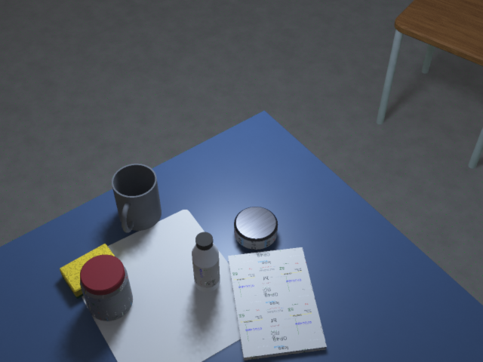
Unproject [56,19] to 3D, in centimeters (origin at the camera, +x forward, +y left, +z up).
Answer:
(298.1, 83.8, 72.8)

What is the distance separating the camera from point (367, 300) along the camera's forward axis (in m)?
1.199

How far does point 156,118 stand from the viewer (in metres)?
2.561

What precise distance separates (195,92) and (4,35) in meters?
0.936

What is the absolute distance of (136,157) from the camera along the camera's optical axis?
2421 millimetres

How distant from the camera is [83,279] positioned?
1109 mm

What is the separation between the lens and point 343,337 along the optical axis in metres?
1.151

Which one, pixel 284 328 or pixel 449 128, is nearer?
pixel 284 328

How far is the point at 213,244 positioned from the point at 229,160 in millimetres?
328

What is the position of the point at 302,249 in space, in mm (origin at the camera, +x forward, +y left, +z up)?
(1261, -116, -131)

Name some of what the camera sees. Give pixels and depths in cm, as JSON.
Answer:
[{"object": "book", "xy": [275, 304], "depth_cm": 118.2}, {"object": "can", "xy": [255, 228], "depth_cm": 126.3}]

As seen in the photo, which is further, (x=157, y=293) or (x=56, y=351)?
(x=157, y=293)

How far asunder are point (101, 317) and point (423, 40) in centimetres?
149.1

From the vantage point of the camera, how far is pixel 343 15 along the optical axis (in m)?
3.005

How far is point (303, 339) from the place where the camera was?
113.7 centimetres

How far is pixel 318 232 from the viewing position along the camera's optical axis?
4.265ft

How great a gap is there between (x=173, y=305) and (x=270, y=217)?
253mm

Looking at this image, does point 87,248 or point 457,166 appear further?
point 457,166
